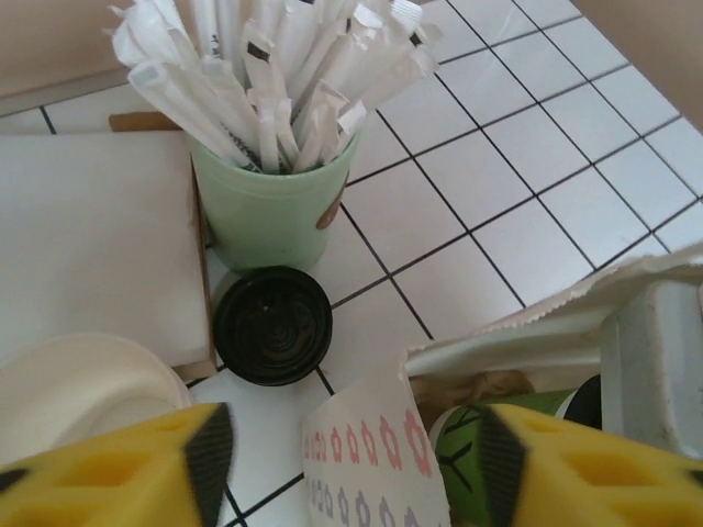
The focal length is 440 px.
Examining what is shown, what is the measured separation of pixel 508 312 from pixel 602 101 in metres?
0.345

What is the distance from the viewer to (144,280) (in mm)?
309

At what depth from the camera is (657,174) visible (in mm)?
520

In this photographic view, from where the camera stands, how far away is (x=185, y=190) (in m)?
0.342

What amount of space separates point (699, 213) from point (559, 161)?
0.589ft

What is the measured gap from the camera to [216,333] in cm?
32.3

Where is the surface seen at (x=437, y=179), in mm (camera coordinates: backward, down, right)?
(-453, -90, 92)

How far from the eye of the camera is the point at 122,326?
0.295m

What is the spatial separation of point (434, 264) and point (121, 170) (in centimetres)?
28.0

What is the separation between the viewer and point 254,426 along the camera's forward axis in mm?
326

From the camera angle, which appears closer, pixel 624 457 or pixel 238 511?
pixel 624 457

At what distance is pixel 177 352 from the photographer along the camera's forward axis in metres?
0.295

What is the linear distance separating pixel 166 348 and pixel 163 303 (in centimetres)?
3.2

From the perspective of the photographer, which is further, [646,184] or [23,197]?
[646,184]

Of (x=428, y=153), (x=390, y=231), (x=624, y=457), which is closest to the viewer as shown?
(x=624, y=457)

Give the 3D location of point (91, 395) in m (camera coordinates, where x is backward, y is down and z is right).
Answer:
(-0.232, 0.070, -0.139)

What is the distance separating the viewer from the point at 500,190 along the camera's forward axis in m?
0.463
